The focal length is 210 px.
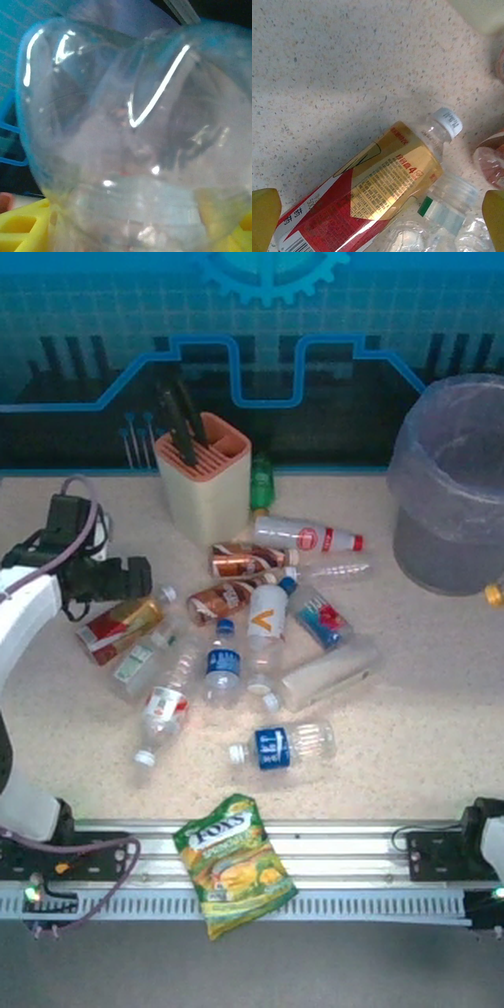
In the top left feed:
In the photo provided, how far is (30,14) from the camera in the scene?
1.489ft

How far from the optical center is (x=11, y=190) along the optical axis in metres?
0.705

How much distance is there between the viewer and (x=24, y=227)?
66mm

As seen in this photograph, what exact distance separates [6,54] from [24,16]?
96 millimetres

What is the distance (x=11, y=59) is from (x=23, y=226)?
1.708ft

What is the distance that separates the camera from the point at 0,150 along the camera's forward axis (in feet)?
1.991

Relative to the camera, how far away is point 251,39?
16.59 inches

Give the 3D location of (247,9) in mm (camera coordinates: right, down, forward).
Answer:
(238, -229, 397)

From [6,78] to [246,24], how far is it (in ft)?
1.870

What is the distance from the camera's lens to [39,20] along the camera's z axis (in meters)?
0.467

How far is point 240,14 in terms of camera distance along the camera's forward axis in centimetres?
42.7

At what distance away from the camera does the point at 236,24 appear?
46.2cm

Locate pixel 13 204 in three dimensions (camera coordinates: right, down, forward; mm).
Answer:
(-276, 194, 503)

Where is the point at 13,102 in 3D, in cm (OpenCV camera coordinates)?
(-29.7, -6.2, 54.5)

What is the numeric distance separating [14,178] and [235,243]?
75.7 cm

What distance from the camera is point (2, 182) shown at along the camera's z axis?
2.206 ft
